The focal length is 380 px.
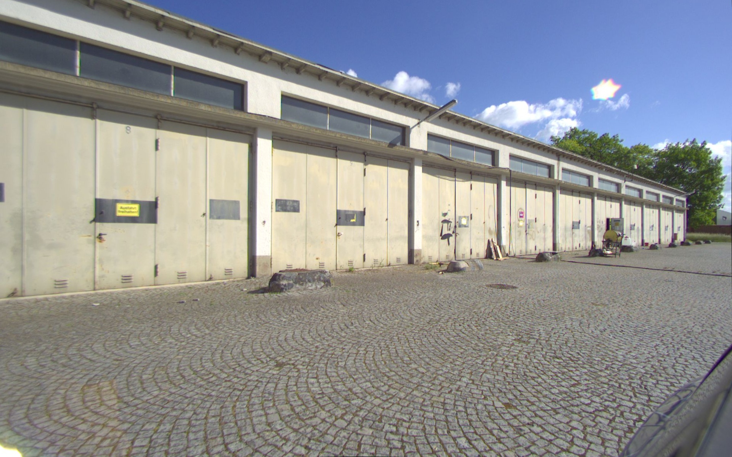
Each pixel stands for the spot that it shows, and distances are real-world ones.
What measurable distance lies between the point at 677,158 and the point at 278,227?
55249mm

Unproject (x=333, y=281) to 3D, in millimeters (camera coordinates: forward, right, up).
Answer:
(9196, -687, -1338)

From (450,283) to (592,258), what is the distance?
11417mm

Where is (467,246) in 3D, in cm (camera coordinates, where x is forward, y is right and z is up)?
(1579, 447, -89)

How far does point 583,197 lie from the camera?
23950mm

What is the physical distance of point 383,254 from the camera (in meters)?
12.6

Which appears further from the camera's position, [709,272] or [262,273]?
[709,272]

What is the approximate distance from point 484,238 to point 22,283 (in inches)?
593

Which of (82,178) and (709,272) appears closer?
(82,178)

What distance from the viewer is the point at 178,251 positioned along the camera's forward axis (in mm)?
8572

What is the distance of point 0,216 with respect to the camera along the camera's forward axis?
21.8 ft

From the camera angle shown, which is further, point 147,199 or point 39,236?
point 147,199

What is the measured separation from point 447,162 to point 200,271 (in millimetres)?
9780

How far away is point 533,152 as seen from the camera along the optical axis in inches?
761

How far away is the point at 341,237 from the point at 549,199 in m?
14.4

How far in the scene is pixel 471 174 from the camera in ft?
52.5

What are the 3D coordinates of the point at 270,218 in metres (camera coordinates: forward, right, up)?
(9.83, -2.36, 0.16)

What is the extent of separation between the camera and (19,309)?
235 inches

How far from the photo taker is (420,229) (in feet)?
44.9

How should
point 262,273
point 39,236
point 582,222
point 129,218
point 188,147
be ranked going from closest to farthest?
point 39,236 → point 129,218 → point 188,147 → point 262,273 → point 582,222

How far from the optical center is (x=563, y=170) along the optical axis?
852 inches

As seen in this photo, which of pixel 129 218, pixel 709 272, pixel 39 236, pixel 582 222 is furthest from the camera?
pixel 582 222

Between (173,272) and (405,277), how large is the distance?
5572 mm
